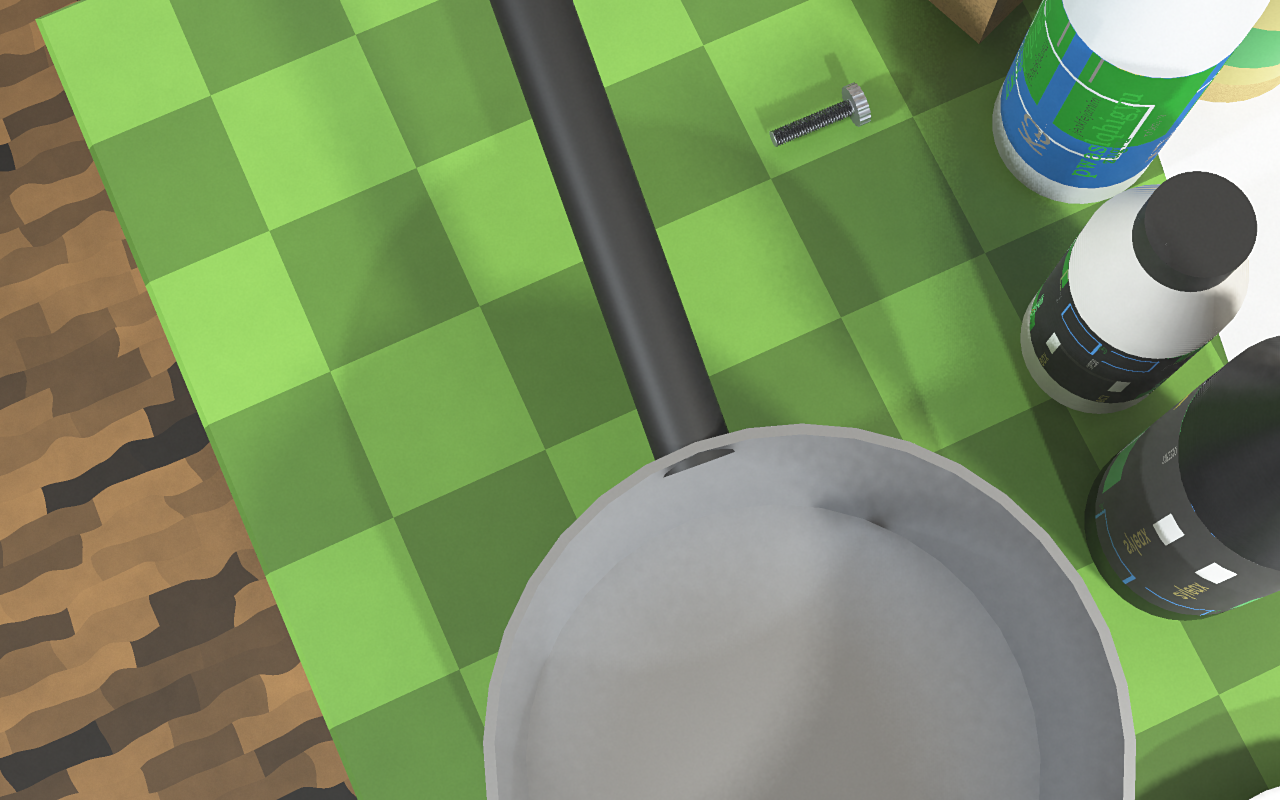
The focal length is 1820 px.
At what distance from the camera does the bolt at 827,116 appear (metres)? About 0.61 m from the camera.
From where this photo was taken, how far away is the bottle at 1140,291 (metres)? 0.50 m, roughly.
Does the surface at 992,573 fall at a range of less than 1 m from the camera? yes
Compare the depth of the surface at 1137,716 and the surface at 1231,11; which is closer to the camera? the surface at 1231,11
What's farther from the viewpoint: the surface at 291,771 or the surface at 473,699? That would be the surface at 291,771.
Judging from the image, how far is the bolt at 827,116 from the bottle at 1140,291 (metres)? My estimate is 0.14 m.
